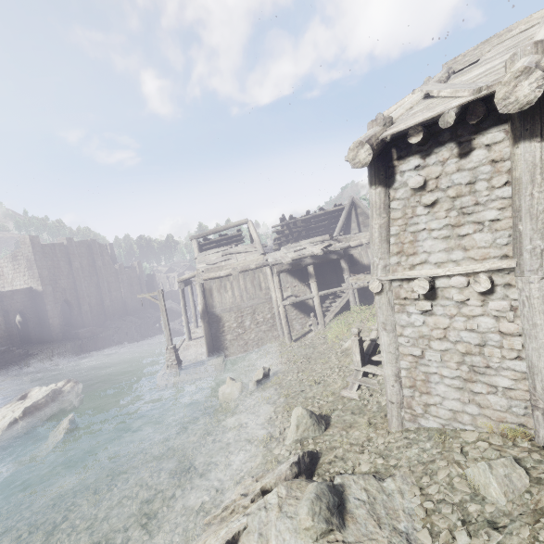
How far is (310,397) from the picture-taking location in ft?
34.1

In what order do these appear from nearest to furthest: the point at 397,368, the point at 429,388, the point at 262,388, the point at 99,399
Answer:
the point at 429,388 → the point at 397,368 → the point at 262,388 → the point at 99,399

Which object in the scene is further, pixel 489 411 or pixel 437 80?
pixel 437 80

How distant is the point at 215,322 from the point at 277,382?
8553 mm

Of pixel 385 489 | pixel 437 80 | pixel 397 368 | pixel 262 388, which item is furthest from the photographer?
pixel 262 388

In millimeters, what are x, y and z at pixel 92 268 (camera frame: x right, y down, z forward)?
(-26155, -458, 43238)

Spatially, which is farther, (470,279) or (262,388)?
(262,388)

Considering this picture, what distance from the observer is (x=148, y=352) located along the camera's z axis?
28.7 m

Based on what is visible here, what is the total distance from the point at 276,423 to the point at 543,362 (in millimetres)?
7285

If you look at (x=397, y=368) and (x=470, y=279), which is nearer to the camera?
(x=470, y=279)

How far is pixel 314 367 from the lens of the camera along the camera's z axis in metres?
13.2

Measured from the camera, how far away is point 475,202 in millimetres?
5379

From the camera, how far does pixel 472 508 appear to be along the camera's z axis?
14.2 feet

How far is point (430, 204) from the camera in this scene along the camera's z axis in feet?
19.3

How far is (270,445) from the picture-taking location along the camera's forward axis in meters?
8.49

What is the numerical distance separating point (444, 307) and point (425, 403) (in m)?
2.18

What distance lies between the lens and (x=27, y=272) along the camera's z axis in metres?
35.0

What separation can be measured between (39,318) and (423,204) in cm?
4271

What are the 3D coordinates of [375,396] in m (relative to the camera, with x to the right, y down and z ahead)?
(3.02, 3.63, 8.52)

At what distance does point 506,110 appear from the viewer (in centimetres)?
441

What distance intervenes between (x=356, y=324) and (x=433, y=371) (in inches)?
389

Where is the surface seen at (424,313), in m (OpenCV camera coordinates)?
(3.19, 0.88, 6.16)

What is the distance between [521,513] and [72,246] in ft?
156
